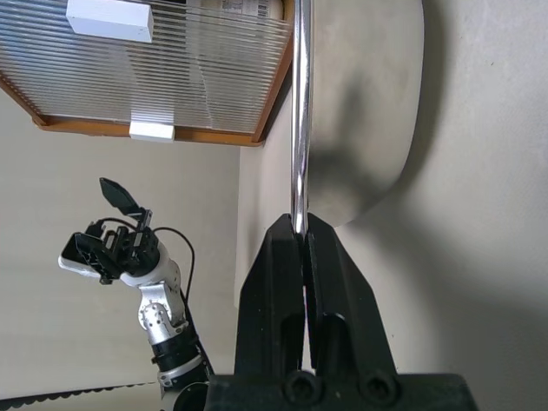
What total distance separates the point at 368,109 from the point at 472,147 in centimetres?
4.5

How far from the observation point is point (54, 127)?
0.449 meters

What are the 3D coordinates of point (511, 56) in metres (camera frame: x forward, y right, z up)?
(0.114, 0.079, 0.049)

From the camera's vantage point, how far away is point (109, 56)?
307 mm

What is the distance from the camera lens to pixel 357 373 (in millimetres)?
63

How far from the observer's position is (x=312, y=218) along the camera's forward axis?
10.1cm

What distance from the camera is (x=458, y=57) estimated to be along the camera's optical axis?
136 millimetres

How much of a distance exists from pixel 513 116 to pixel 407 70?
3.7cm

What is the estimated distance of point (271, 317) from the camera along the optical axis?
2.68 inches

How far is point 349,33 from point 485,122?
6.0 centimetres

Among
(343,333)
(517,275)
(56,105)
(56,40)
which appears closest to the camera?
(343,333)

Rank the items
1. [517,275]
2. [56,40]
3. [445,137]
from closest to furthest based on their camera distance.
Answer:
[517,275], [445,137], [56,40]

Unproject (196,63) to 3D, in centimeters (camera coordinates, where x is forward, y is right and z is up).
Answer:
(32.5, -7.4, 13.5)

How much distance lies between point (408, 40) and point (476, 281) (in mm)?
87

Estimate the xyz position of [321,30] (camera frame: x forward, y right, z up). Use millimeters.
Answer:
(102, 14, 52)

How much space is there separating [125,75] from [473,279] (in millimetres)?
341

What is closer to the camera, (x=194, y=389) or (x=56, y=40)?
(x=56, y=40)

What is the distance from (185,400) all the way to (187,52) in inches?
15.75

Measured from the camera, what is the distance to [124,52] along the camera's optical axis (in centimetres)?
30.3

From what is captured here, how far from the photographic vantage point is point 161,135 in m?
0.445

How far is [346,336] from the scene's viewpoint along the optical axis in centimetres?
6.7

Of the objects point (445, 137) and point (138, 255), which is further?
point (138, 255)

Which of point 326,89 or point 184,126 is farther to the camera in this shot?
point 184,126
